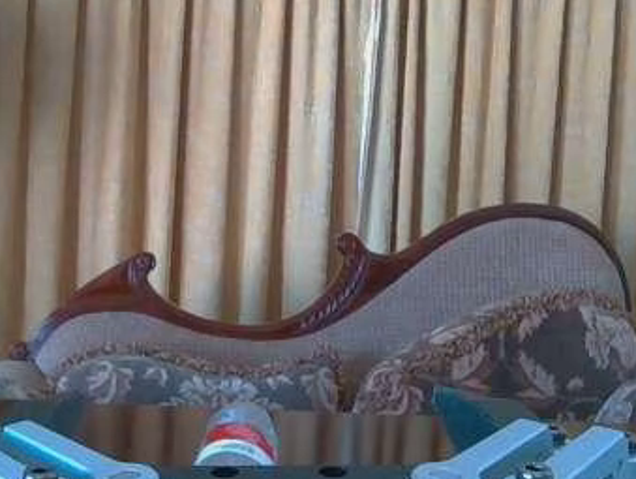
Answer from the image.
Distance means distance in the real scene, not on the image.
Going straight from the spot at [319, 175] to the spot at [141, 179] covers 0.61 m.
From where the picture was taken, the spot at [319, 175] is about 2.54 m away.
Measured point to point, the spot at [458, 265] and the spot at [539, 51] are 1.06 m apart.
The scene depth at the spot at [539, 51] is 2.72 m.
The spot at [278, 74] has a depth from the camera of 2.52 m.
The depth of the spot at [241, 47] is 2.50 m.
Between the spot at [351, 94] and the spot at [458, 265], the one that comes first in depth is the spot at [458, 265].
